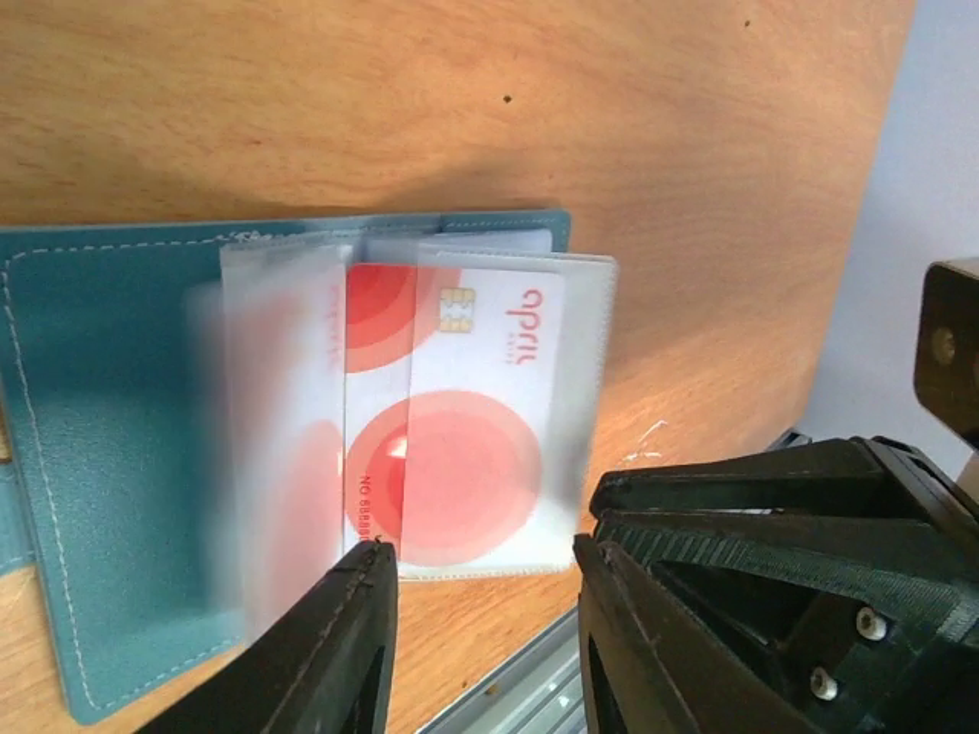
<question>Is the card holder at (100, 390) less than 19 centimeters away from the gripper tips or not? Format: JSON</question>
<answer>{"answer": true}</answer>
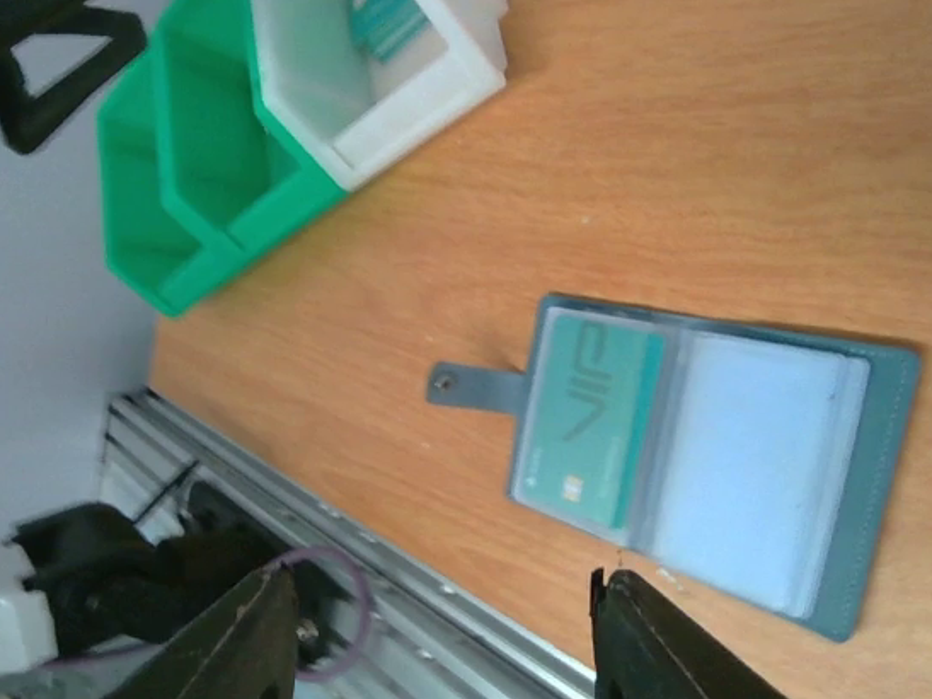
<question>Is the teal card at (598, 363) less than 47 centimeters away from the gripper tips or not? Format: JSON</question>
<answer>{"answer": true}</answer>
